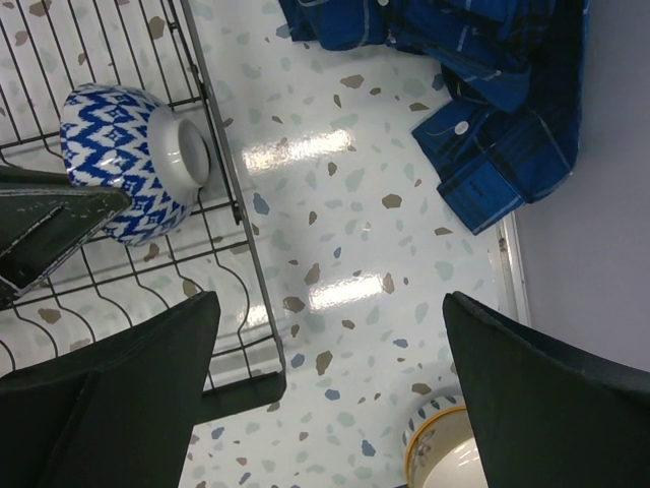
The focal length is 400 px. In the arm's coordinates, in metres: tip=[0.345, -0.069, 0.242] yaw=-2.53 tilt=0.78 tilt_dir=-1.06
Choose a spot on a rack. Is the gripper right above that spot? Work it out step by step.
Rack: pixel (132, 43)
Going straight down, the gripper lands at: (307, 245)
Error right in the picture ≈ -0.149 m
Error up in the picture ≈ 0.174 m
Picture right, in the arm's axes = (cos(yaw), sin(yaw)) = (cos(-2.53), sin(-2.53)) = (-0.819, -0.574)
Picture up, in the arm's axes = (-sin(yaw), cos(yaw)) = (0.574, -0.819)
Move = error right × picture right + error up × picture up = -0.149 × (-0.819, -0.574) + 0.174 × (0.574, -0.819) = (0.222, -0.057) m
Goal = tip + move = (0.345, -0.069) + (0.222, -0.057) = (0.567, -0.126) m
Distance to move = √(0.222² + (-0.057)²) = 0.229 m
Lined up (within 0.02 m)? 0.229 ≥ 0.02, so no
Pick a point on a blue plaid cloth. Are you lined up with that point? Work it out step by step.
Blue plaid cloth: pixel (500, 144)
Going straight down, the gripper lands at: (307, 245)
Error right in the picture ≈ 0.164 m
Error up in the picture ≈ 0.090 m
Picture right, in the arm's axes = (cos(yaw), sin(yaw)) = (cos(-2.53), sin(-2.53)) = (-0.819, -0.574)
Picture up, in the arm's axes = (-sin(yaw), cos(yaw)) = (0.574, -0.819)
Move = error right × picture right + error up × picture up = 0.164 × (-0.819, -0.574) + 0.090 × (0.574, -0.819) = (-0.083, -0.168) m
Goal = tip + move = (0.345, -0.069) + (-0.083, -0.168) = (0.262, -0.237) m
Distance to move = √((-0.083)² + (-0.168)²) = 0.187 m
Lined up (within 0.02 m)? 0.187 ≥ 0.02, so no
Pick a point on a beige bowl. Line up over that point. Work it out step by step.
Beige bowl: pixel (443, 460)
Going straight down, the gripper lands at: (307, 245)
Error right in the picture ≈ 0.105 m
Error up in the picture ≈ -0.167 m
Picture right, in the arm's axes = (cos(yaw), sin(yaw)) = (cos(-2.53), sin(-2.53)) = (-0.819, -0.574)
Picture up, in the arm's axes = (-sin(yaw), cos(yaw)) = (0.574, -0.819)
Move = error right × picture right + error up × picture up = 0.105 × (-0.819, -0.574) + (-0.167) × (0.574, -0.819) = (-0.182, 0.077) m
Goal = tip + move = (0.345, -0.069) + (-0.182, 0.077) = (0.163, 0.008) m
Distance to move = √((-0.182)² + 0.077²) = 0.198 m
Lined up already (within 0.02 m)? 0.198 ≥ 0.02, so no
